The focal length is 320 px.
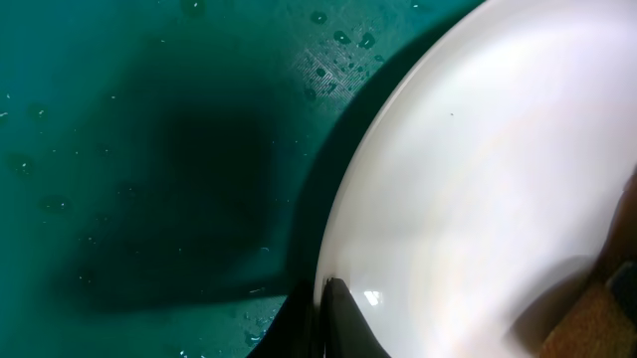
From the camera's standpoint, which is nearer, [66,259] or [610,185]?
[66,259]

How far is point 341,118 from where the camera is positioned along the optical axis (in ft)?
0.305

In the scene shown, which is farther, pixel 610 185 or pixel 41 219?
pixel 610 185

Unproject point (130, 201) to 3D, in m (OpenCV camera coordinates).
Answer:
(-0.052, 0.006, 0.089)

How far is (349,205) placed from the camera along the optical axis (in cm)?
9.3

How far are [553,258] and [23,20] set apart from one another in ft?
0.551

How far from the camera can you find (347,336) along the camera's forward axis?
61mm

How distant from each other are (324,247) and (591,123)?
0.095 metres

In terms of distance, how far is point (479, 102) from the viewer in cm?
9.4

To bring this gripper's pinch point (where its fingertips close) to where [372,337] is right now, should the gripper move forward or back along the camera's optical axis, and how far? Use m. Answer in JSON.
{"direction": "back", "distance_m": 0.034}

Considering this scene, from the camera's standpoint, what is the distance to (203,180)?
91mm

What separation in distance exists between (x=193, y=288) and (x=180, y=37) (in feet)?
0.233

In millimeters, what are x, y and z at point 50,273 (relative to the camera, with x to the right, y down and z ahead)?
(-76, 26, 89)

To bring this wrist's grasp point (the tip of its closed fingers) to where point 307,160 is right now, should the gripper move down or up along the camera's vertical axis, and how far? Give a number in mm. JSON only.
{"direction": "up", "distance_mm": 39}

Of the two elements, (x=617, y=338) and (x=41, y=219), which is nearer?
(x=41, y=219)

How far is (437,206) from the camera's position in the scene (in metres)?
0.099

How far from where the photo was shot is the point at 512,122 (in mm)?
98

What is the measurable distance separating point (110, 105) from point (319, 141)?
5.6 centimetres

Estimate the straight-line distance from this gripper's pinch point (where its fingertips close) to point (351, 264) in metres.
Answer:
0.014

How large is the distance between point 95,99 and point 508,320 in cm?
14.7

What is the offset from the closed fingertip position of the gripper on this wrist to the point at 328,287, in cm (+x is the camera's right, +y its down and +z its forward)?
(0.3, -0.5, -1.0)

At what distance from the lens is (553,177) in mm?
105

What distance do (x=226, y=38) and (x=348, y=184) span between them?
0.168ft

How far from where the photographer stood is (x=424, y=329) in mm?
108

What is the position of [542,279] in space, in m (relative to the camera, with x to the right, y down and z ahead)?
(0.078, 0.035, 0.112)
